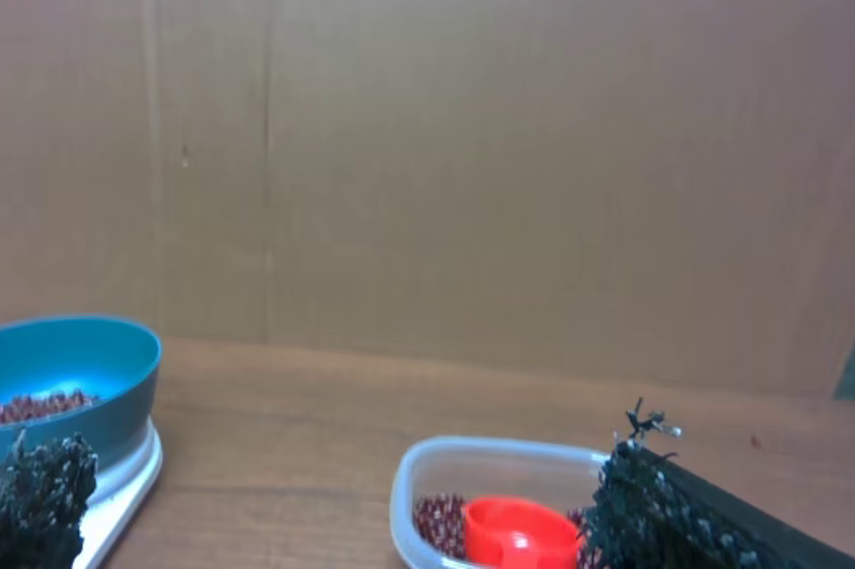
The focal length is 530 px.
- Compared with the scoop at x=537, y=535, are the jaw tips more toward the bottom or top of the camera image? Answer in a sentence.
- The jaw tips are nearer the top of the camera image than the scoop at x=537, y=535.
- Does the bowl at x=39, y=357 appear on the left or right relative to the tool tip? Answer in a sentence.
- Relative to the end effector, the bowl at x=39, y=357 falls on the left.
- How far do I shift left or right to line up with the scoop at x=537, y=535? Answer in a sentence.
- The TCP must translate sideways to align with the scoop at x=537, y=535, by 11.1 cm to the right.
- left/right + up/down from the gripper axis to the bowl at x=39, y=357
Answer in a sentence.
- The sideways and vertical offset from the gripper's axis to the bowl at x=39, y=357 is 26.3 cm to the left and 17.4 cm down.
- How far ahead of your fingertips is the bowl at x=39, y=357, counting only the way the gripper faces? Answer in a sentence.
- The gripper's remaining advance to be level with the bowl at x=39, y=357 is 29.7 cm.
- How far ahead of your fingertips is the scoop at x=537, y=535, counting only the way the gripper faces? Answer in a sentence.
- The approach depth from the fingertips to the scoop at x=537, y=535 is about 15.0 cm.
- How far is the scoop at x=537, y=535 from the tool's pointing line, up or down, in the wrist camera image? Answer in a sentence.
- Aligning the fingers with the scoop at x=537, y=535, as seen in the wrist camera, takes a vertical move of 20.2 cm down.
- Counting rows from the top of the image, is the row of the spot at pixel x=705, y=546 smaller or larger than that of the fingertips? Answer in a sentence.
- The row number is larger for the spot at pixel x=705, y=546.
